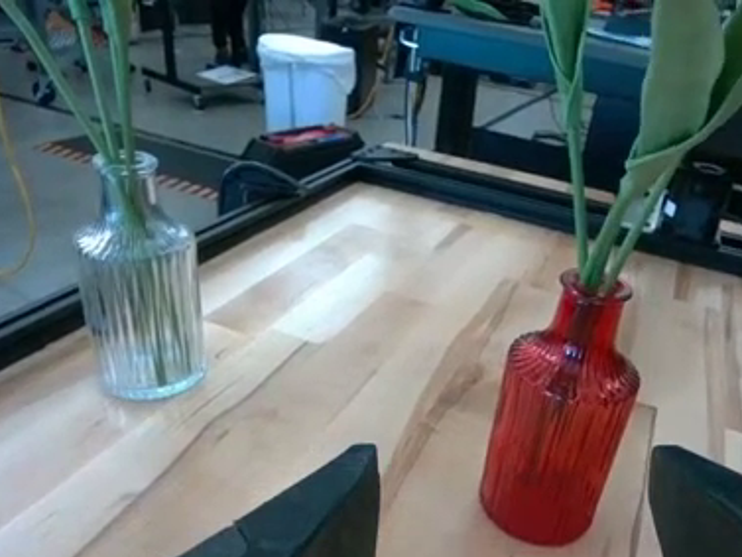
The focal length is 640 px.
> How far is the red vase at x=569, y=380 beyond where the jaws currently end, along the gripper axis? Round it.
6 inches
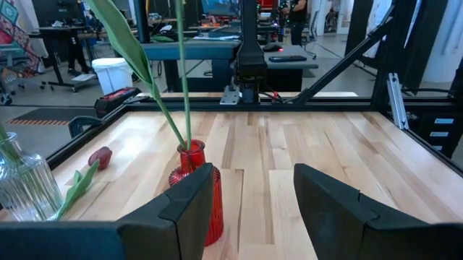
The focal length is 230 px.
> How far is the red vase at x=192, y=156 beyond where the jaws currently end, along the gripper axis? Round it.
5 inches
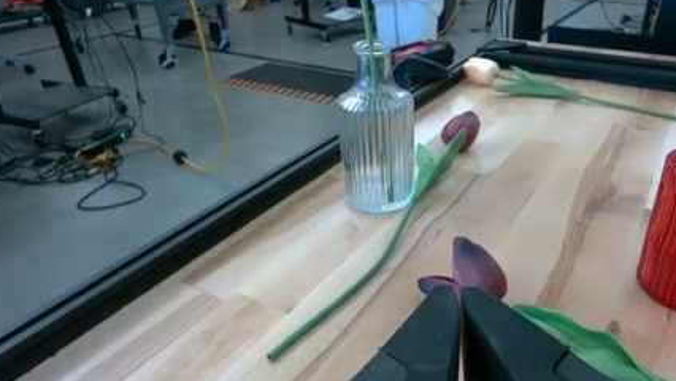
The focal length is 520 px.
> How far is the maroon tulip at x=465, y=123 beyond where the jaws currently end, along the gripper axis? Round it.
16 inches
